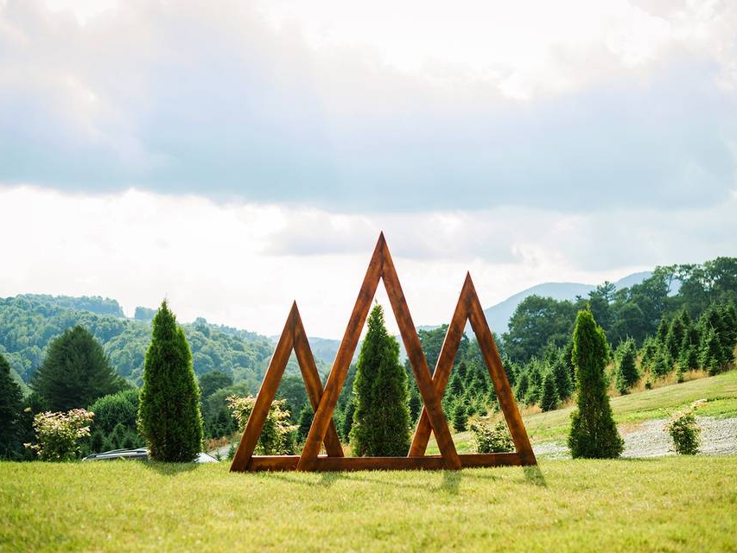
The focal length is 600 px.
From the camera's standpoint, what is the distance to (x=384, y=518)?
7.01 meters

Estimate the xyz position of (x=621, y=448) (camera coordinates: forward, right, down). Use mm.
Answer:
(13577, 5771, 3932)

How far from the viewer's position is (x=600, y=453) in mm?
13344

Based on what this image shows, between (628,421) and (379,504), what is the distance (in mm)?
20573

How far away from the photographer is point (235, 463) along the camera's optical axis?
10736mm

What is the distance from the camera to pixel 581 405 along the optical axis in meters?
13.8

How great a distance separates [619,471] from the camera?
1018 cm

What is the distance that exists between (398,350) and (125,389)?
4783 cm

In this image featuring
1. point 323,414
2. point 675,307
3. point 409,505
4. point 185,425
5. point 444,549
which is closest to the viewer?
point 444,549

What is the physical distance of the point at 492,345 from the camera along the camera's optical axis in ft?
38.1

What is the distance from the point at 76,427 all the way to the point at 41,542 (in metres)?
10.4

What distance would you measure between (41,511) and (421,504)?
15.1 feet

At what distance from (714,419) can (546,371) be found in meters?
19.4

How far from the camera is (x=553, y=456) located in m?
19.4

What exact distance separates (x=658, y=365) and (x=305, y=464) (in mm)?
34821

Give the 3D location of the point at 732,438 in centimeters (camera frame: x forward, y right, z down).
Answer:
(1783, 1093, 487)

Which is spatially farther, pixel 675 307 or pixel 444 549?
pixel 675 307

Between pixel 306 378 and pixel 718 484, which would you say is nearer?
pixel 718 484

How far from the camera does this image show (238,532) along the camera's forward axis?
6520 mm

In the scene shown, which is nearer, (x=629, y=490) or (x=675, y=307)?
(x=629, y=490)

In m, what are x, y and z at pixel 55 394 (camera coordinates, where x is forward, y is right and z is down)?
(48.14, -24.88, 9.39)

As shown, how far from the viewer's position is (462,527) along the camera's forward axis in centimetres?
664

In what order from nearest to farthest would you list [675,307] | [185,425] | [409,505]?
[409,505] < [185,425] < [675,307]
